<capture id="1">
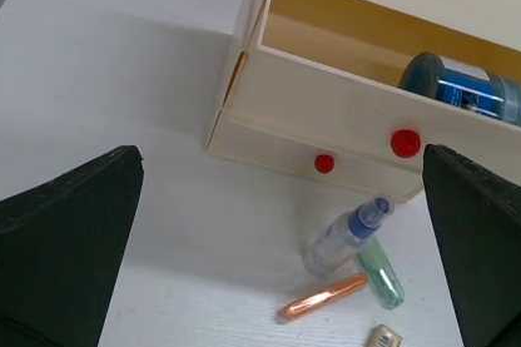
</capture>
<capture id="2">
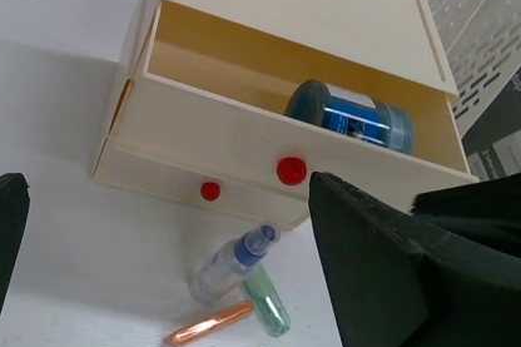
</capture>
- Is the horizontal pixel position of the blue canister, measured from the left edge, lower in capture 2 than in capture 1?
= yes
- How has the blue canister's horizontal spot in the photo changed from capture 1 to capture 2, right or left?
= left
